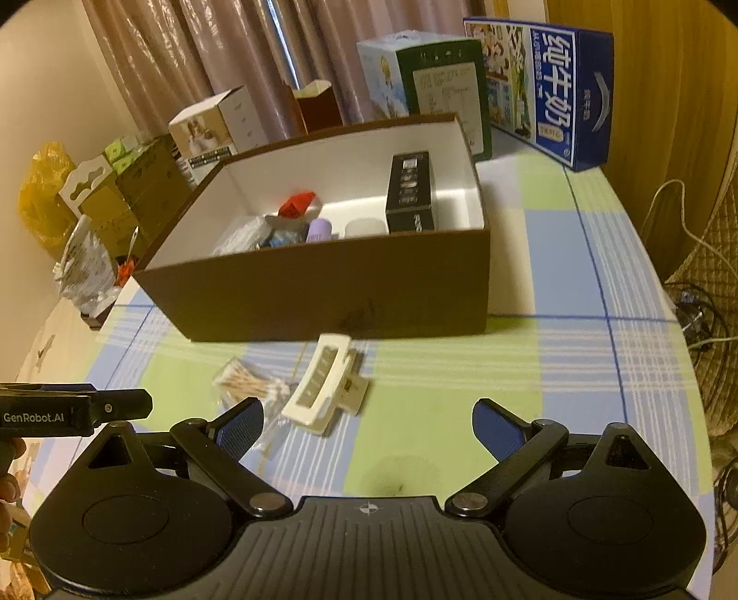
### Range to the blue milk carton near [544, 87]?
37.4 cm.

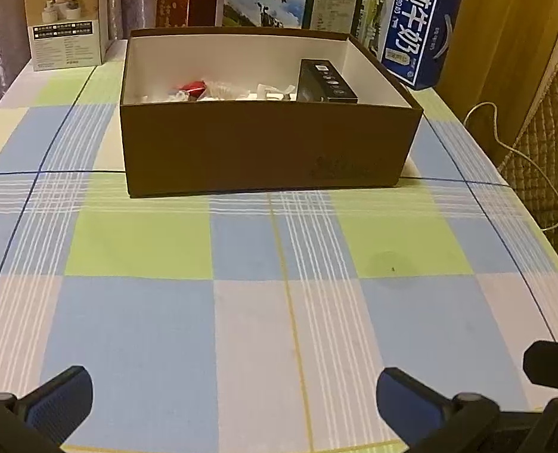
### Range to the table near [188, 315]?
38.1 cm.

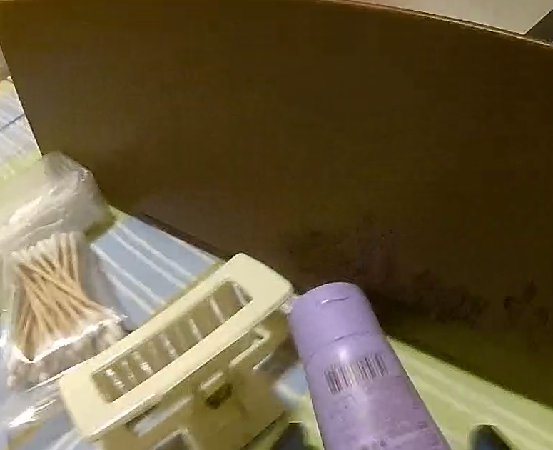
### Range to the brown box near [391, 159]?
13.7 cm.

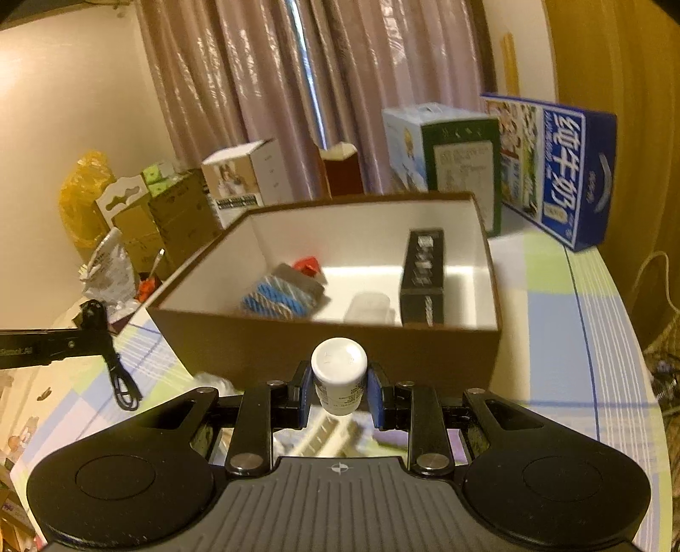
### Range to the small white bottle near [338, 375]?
12.8 cm.

